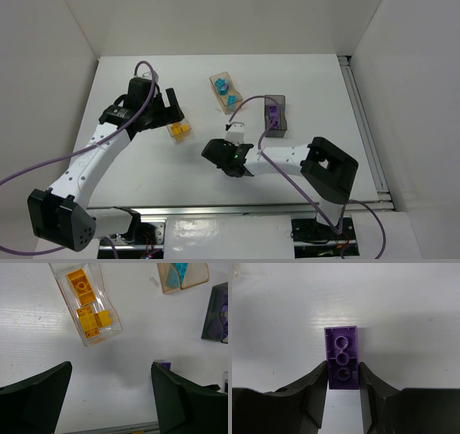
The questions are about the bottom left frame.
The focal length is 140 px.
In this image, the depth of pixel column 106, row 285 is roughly 31 centimetres.
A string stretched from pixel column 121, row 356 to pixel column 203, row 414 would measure 29 centimetres.
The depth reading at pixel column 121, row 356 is 35 centimetres.
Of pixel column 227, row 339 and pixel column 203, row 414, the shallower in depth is pixel column 203, row 414.
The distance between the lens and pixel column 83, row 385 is 33 centimetres.
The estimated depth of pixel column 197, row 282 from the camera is 33 centimetres.
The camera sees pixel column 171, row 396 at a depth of 9 centimetres.
